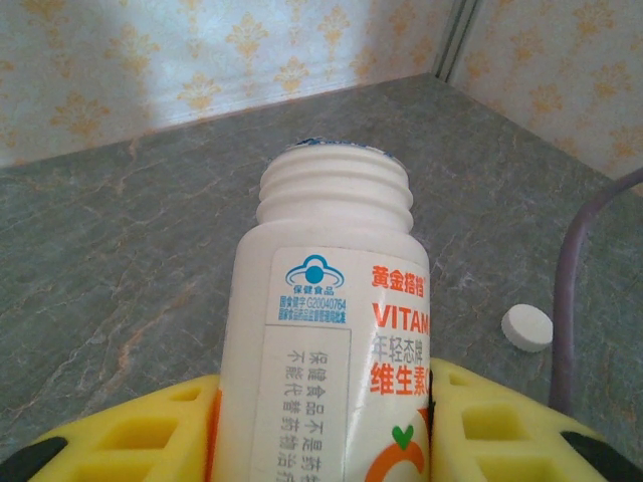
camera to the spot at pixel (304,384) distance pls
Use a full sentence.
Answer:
The estimated depth of the spot at pixel (304,384) from the camera is 6.4 cm.
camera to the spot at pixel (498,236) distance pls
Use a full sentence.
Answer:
The estimated depth of the spot at pixel (498,236) from the camera is 44.5 cm.
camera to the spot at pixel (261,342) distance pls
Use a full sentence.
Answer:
The estimated depth of the spot at pixel (261,342) from the camera is 6.8 cm.
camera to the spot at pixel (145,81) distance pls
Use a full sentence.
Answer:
The estimated depth of the spot at pixel (145,81) from the camera is 45.8 cm.
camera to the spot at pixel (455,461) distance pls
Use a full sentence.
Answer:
The estimated depth of the spot at pixel (455,461) from the camera is 5.5 cm.
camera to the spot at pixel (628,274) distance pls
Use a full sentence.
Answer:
The estimated depth of the spot at pixel (628,274) from the camera is 43.0 cm.
